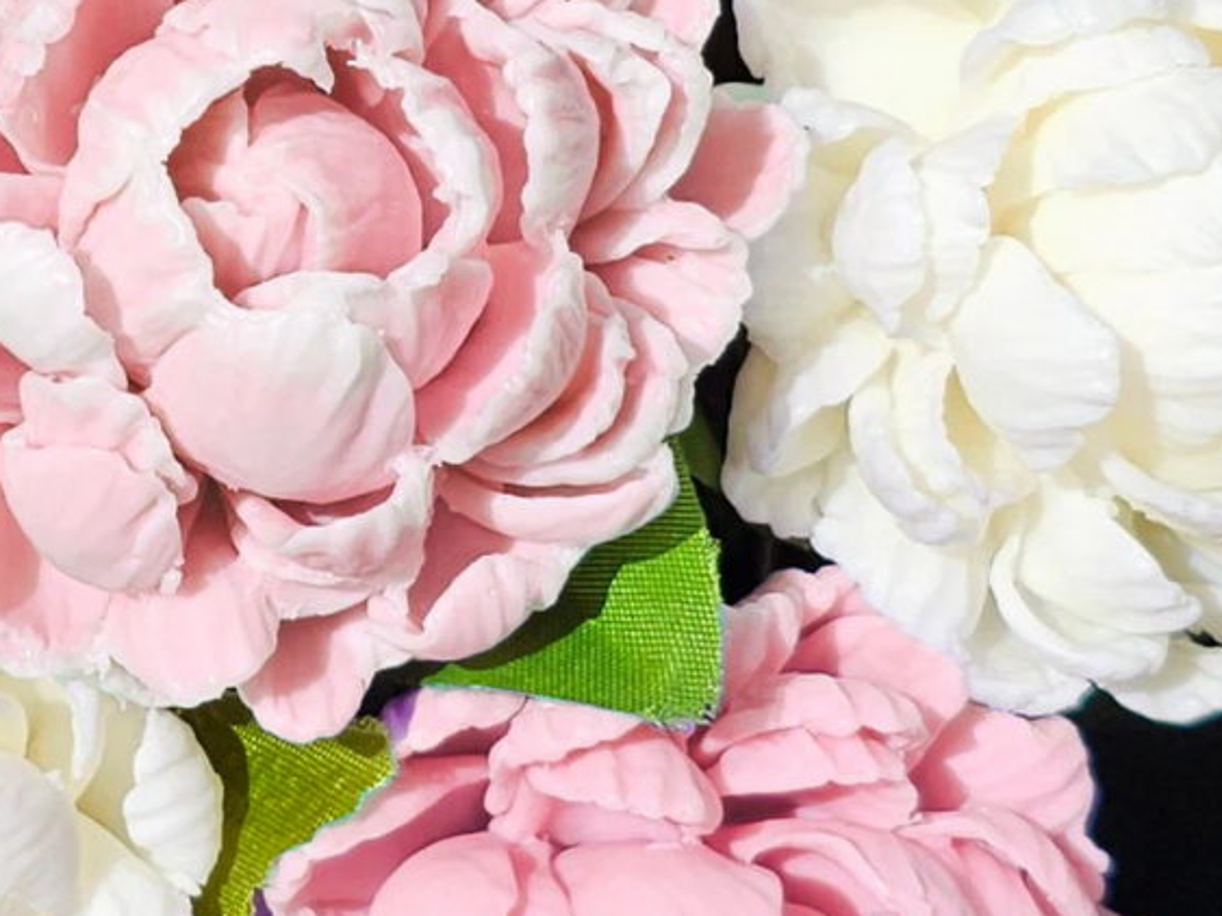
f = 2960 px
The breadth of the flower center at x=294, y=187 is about 1.8 centimetres.
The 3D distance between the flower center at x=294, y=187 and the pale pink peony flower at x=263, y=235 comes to 0.4 centimetres.
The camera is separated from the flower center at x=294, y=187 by 20.2 centimetres.
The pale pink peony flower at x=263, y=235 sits 20.3 centimetres from the camera.
